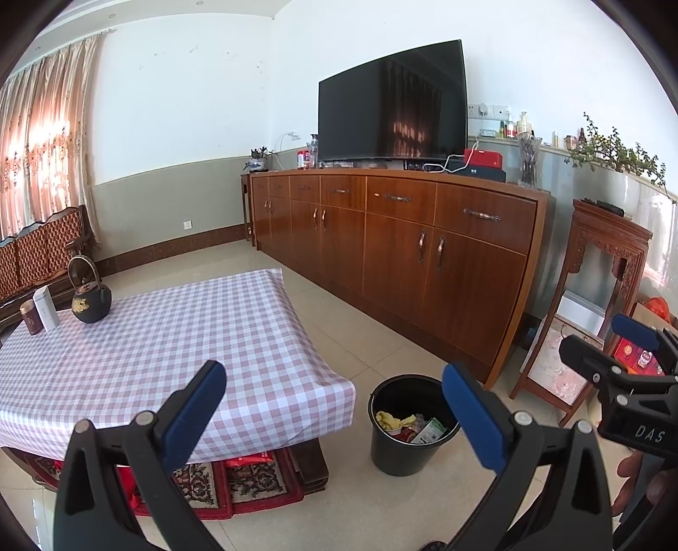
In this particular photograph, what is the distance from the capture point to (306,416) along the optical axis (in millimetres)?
372

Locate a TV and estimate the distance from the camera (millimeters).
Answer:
(391, 101), 1132 millimeters

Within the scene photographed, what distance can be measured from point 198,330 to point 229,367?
15.5cm

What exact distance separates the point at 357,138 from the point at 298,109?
110.3cm

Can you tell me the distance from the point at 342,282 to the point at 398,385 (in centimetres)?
90.8

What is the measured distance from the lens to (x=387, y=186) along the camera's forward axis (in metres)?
1.041

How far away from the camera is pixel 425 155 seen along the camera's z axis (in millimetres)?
1108

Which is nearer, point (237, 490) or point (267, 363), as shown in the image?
point (267, 363)

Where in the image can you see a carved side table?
[577,232]

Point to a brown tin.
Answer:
[30,317]

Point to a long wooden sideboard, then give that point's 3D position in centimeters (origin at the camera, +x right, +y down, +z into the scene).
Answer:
[394, 246], at (28.1, -19.0, 111.3)

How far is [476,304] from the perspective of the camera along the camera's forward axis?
850 mm

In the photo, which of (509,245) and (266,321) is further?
(509,245)

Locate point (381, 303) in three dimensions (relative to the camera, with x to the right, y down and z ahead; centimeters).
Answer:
(25.7, 7.0, 128.9)

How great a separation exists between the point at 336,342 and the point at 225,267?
1.377m

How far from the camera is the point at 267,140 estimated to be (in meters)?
2.638

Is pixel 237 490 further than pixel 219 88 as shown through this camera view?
No

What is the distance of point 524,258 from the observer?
65.5 cm

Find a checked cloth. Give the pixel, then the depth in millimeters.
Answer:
(170, 339), 473 millimeters

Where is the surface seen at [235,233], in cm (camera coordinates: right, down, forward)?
(-111.1, -65.2, 284.8)

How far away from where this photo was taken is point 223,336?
19.34 inches

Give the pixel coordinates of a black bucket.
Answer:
(406, 424)

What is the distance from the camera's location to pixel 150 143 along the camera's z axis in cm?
189.0
